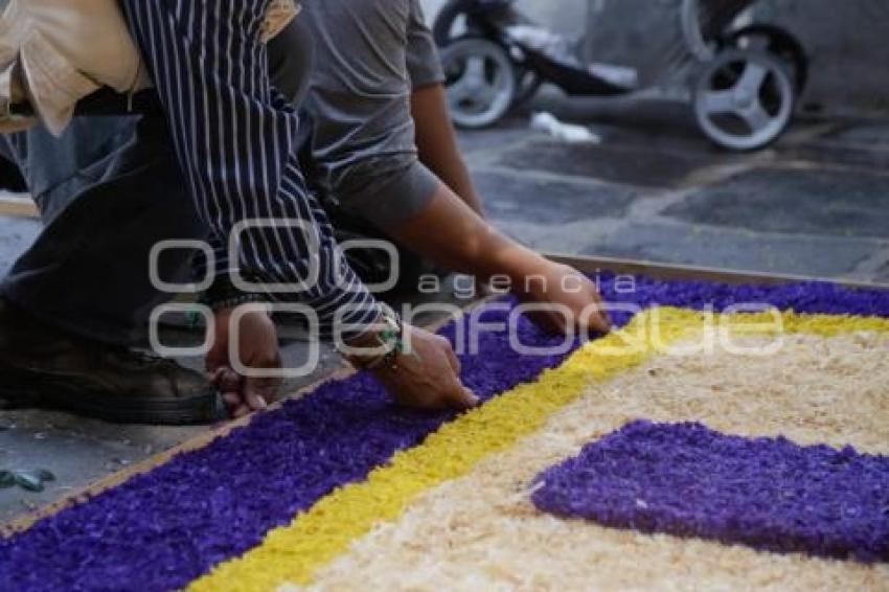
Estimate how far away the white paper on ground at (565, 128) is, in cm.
443.0
